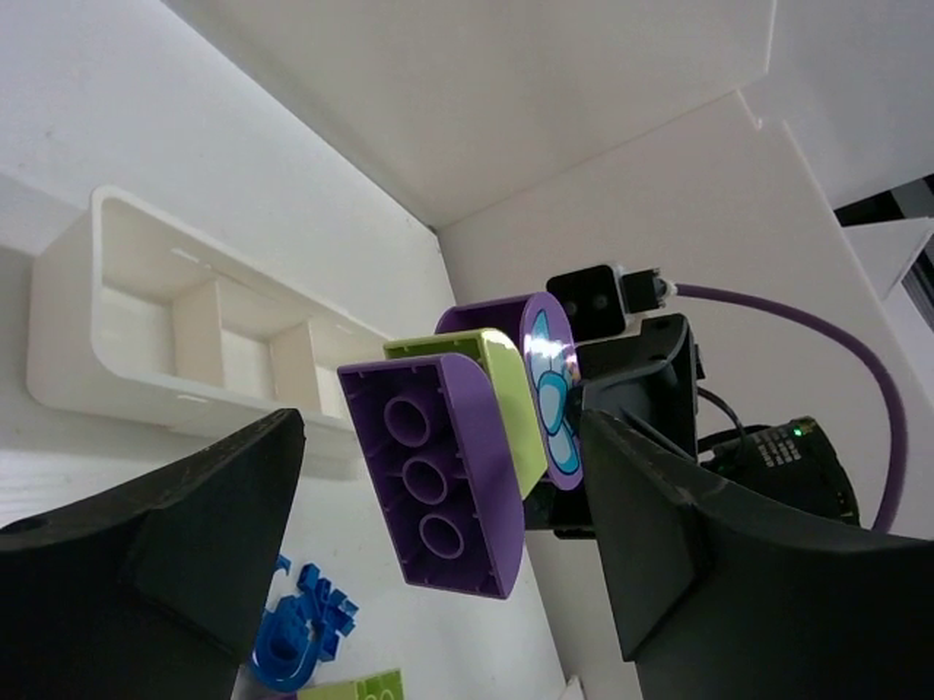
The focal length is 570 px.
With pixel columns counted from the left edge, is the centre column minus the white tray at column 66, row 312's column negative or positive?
Positive
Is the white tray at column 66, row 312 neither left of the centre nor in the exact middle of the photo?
No
